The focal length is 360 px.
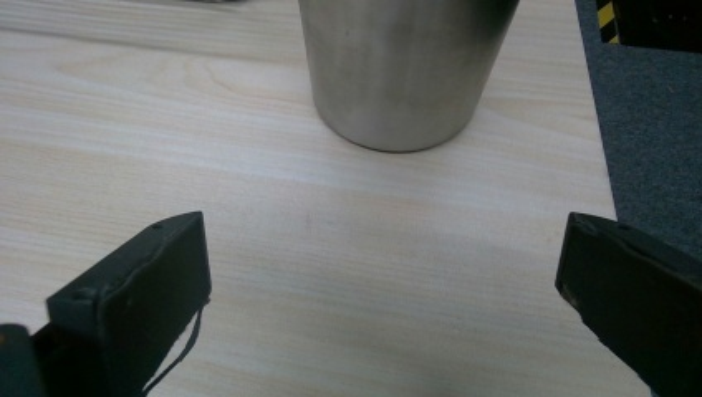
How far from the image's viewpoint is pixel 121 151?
0.182m

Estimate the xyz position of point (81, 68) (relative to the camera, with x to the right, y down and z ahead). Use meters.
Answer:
(-0.159, -0.077, 0.212)

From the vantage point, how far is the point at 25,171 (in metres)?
0.177

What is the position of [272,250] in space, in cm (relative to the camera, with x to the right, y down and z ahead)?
(-3.3, 2.3, 15.4)

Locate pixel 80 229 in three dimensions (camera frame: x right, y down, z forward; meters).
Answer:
(-0.122, 0.014, 0.161)

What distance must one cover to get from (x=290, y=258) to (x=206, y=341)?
1.75 inches

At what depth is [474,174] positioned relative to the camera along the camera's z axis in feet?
0.558

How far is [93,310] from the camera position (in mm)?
53

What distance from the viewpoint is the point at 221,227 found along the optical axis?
0.524 ft

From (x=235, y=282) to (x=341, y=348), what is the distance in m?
0.051

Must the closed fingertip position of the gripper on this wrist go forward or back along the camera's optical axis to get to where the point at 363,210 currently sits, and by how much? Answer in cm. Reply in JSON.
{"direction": "forward", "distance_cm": 5.0}

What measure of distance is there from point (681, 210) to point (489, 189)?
1.045m

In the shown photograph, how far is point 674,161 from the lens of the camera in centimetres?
95.6

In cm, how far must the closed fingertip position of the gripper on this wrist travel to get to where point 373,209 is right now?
5.0

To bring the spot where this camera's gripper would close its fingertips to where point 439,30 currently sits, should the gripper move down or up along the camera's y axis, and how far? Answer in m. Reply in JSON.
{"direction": "up", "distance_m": 0.062}

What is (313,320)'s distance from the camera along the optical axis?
140 mm

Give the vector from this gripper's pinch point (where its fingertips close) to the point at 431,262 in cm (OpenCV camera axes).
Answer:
(2.5, 2.0, 3.8)

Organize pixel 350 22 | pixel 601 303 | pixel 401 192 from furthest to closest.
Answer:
pixel 401 192
pixel 350 22
pixel 601 303

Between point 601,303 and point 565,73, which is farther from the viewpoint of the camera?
point 565,73

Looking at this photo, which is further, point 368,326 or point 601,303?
point 368,326

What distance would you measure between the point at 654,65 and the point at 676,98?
141 millimetres

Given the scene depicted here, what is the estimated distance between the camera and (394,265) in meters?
0.150

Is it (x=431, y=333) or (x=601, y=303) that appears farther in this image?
(x=431, y=333)

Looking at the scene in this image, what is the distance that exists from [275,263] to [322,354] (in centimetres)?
4.1

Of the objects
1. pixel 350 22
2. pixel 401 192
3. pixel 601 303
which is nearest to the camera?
pixel 601 303

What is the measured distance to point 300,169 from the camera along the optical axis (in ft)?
0.569
